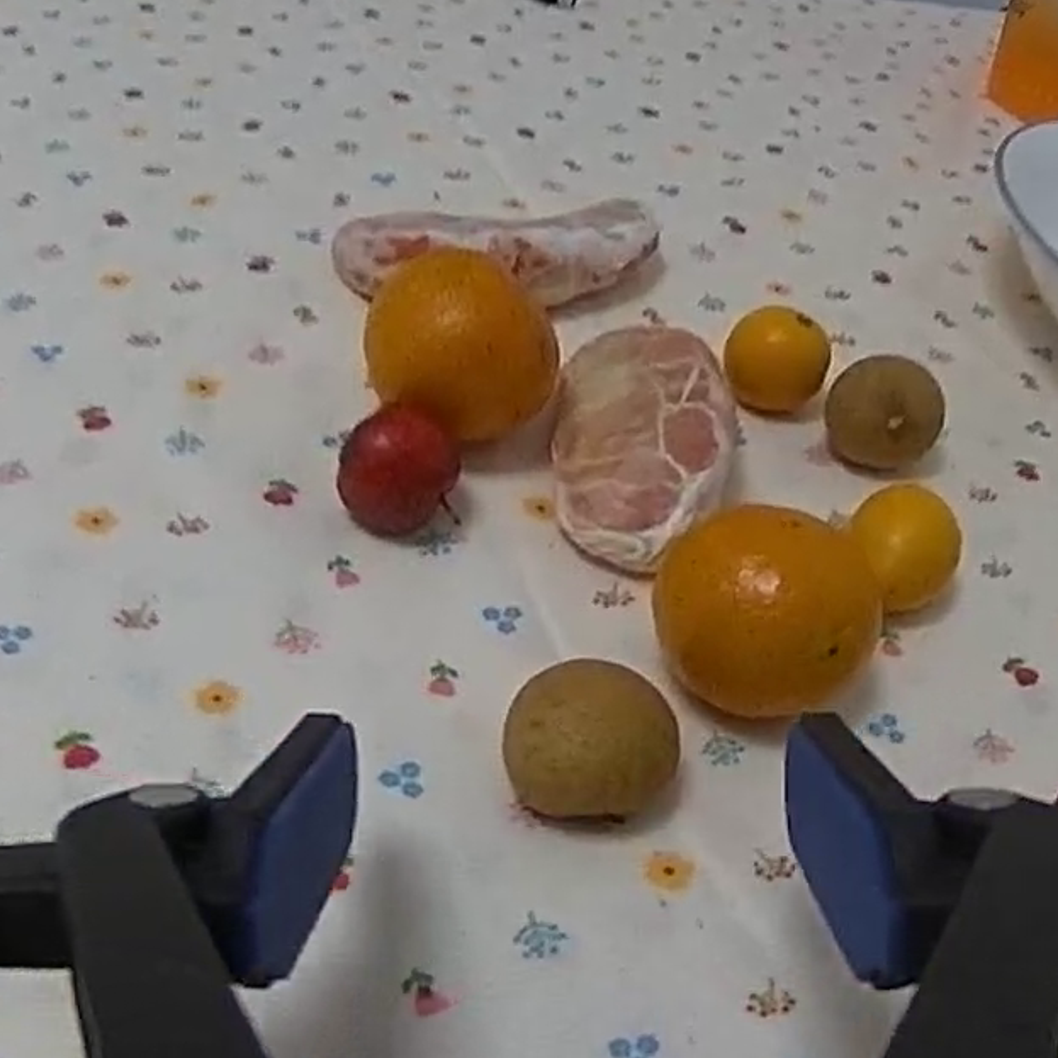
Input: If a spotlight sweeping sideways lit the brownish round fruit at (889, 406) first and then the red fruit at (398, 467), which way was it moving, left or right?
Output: left
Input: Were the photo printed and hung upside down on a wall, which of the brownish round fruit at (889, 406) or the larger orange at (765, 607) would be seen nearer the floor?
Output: the brownish round fruit
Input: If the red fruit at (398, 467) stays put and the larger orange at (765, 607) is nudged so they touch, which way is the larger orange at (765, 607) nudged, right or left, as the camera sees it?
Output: left
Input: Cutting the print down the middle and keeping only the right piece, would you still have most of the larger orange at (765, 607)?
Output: yes
